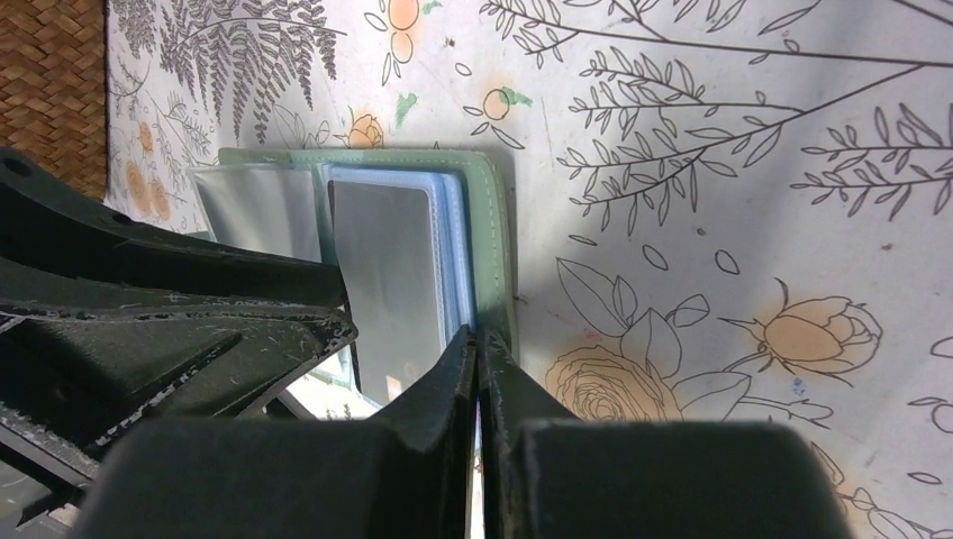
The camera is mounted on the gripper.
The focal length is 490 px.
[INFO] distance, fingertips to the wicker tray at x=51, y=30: 12.3 inches.
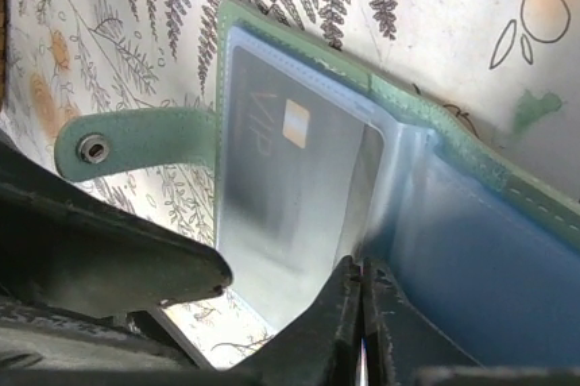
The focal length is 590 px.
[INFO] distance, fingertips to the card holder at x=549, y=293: 2.0 inches.
